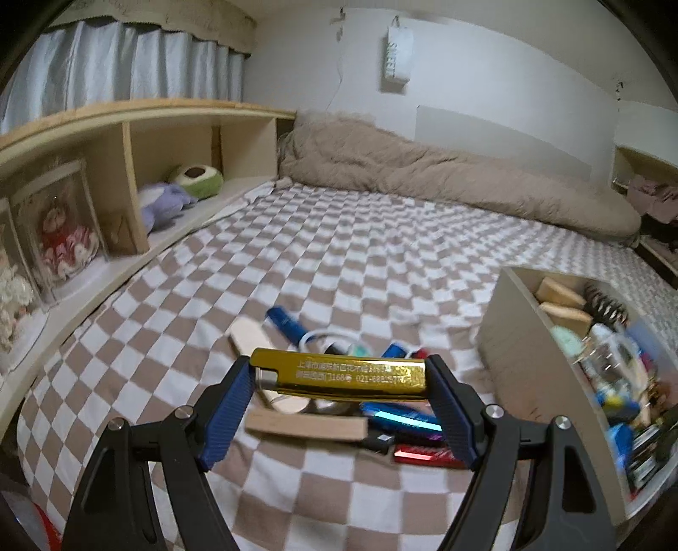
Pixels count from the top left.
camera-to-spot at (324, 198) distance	78.6 cm.
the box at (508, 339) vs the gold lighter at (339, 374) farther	The box.
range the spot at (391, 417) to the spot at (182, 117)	67.4 cm.
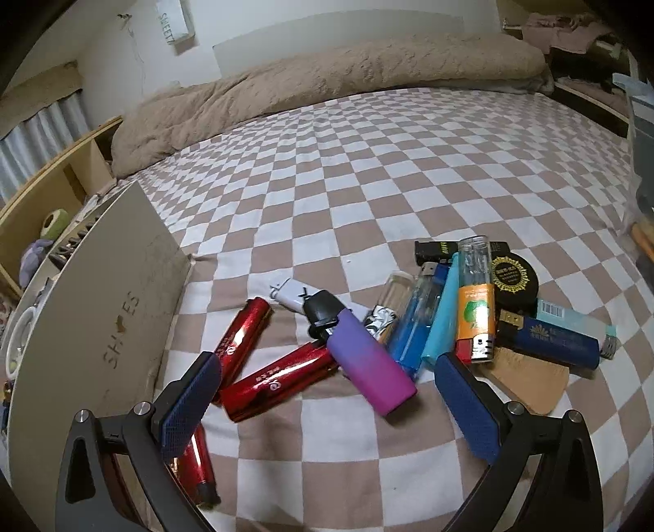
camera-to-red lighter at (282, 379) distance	13.6 cm.
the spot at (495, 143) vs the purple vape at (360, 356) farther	The spot at (495, 143).
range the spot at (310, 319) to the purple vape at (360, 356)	3.9 cm.
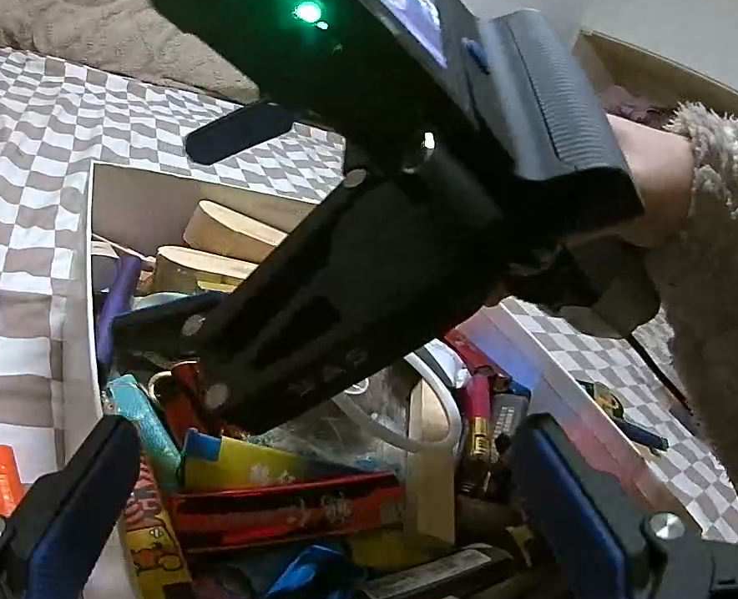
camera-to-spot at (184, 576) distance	12.2 cm.
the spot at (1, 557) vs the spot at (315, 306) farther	The spot at (315, 306).
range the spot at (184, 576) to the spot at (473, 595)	10.1 cm.
